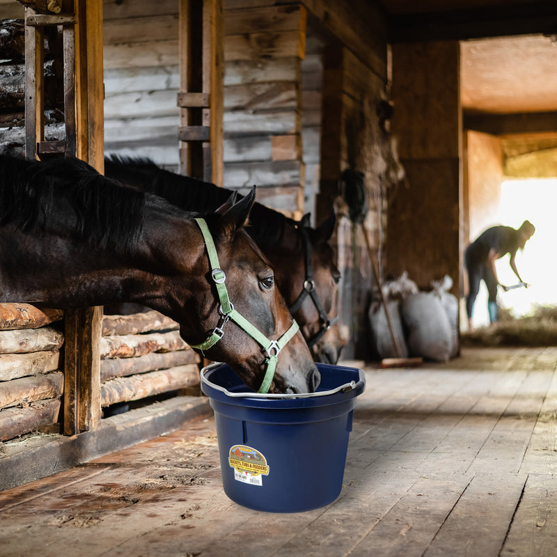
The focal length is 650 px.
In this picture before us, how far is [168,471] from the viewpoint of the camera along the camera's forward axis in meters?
2.63

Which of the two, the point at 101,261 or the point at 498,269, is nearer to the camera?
the point at 101,261

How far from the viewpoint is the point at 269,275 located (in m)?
2.28

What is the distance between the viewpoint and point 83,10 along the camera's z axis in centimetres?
280

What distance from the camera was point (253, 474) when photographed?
212 cm

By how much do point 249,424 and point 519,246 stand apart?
7.45 m

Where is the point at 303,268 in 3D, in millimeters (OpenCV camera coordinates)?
(140, -57, 3703)

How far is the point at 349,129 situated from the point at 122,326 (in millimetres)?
3696

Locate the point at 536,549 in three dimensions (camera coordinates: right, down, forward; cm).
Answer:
(71, 74, 179)

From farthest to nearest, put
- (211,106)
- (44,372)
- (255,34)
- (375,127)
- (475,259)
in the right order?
1. (475,259)
2. (375,127)
3. (255,34)
4. (211,106)
5. (44,372)

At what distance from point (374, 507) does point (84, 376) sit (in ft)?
4.40

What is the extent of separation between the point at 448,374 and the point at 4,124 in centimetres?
398

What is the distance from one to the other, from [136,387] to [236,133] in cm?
283

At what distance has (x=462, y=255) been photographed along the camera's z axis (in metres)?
11.5

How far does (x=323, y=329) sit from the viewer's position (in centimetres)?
384

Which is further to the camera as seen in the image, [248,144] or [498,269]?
[498,269]

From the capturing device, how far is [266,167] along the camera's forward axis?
17.4ft

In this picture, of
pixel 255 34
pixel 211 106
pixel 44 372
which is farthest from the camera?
pixel 255 34

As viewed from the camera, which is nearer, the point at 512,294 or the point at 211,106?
the point at 211,106

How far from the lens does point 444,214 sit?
718cm

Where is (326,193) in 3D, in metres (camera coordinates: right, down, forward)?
(0.43, -0.77, 5.96)

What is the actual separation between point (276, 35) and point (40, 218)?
3.51 m

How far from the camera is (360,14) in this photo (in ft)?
21.0
